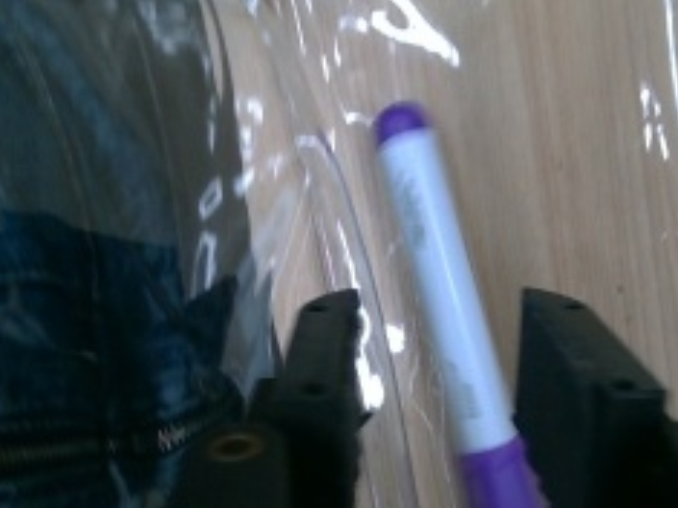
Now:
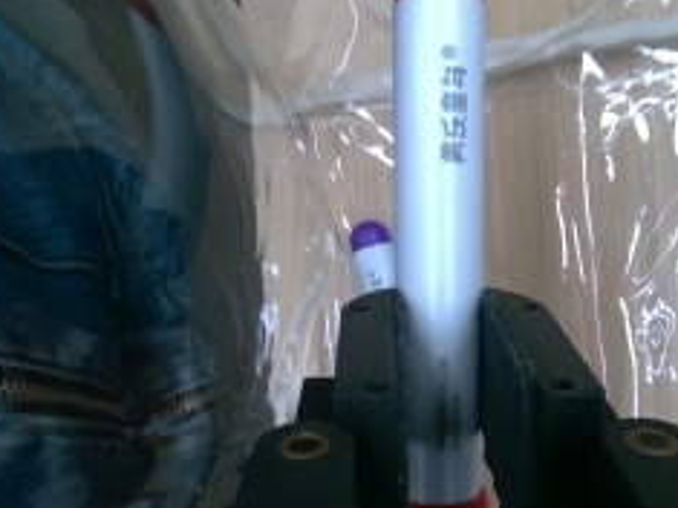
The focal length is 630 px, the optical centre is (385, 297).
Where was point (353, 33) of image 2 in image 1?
out of view
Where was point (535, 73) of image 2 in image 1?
out of view
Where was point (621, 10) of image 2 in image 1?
out of view
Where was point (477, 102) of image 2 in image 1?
out of view
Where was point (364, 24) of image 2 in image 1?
out of view
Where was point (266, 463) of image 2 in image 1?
on the gripper
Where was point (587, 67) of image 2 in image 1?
out of view
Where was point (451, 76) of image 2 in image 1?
out of view
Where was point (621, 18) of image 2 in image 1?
out of view
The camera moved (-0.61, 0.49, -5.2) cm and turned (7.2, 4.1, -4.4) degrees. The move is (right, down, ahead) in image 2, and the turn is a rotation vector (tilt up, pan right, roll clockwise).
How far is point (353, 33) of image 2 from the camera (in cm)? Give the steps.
Same point in image 1: out of view, so can't triangulate
Estimated depth ≈ 23.1 cm
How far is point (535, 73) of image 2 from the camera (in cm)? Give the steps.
Same point in image 1: out of view, so can't triangulate
Estimated depth ≈ 22.5 cm
